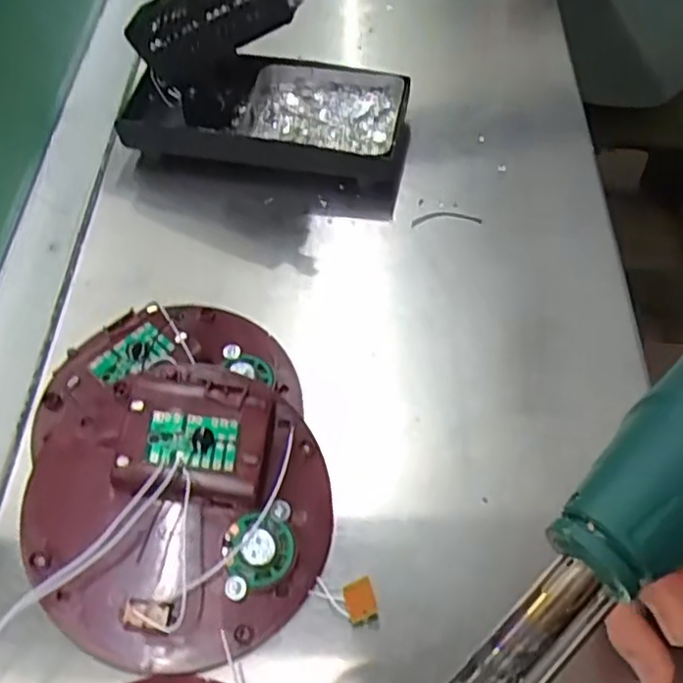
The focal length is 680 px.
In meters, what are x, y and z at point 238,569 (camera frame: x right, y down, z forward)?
(-0.040, 0.090, 0.268)

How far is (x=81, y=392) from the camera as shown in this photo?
0.306 metres

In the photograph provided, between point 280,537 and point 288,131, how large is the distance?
24.7 centimetres

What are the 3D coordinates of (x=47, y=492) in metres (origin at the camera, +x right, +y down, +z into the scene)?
(-0.120, 0.061, 0.279)

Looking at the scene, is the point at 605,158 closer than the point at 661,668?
No

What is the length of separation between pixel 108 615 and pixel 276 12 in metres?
0.290

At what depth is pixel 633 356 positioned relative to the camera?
12.68 inches

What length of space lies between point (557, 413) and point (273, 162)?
214 mm

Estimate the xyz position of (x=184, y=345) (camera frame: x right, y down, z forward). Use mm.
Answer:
(-73, 2, 318)

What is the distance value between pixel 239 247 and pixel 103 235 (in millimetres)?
127

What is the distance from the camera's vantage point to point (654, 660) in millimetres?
230

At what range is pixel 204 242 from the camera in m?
0.495

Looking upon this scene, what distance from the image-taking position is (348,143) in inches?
16.04

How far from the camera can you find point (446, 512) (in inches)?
14.01

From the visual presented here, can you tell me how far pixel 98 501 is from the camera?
0.281m

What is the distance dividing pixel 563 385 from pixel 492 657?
182 millimetres

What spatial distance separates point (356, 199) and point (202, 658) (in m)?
0.254

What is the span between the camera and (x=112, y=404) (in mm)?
298

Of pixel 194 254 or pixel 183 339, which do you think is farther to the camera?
pixel 194 254

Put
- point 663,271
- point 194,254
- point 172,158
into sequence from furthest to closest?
point 663,271, point 194,254, point 172,158

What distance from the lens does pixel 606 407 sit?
316 mm

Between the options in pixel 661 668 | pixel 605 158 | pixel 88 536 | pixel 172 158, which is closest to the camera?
pixel 661 668

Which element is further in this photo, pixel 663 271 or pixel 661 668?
pixel 663 271
